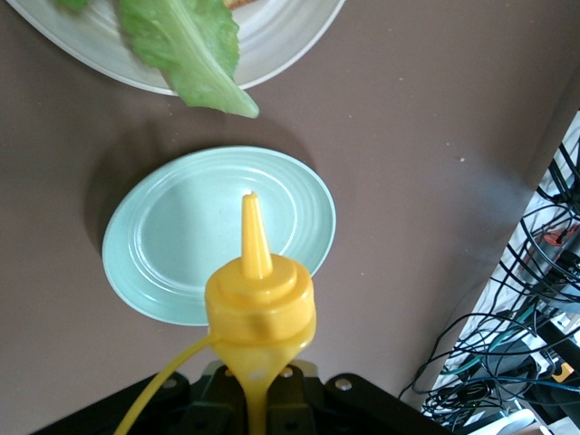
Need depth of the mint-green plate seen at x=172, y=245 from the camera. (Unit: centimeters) 30.5 cm
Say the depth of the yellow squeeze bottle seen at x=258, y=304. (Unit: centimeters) 10.6 cm
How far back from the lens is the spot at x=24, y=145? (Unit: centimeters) 22.3 cm
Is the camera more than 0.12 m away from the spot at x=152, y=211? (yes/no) Yes
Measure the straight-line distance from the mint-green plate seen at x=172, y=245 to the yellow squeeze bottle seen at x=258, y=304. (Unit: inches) 8.6 in
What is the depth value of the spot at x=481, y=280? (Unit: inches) 22.7 in
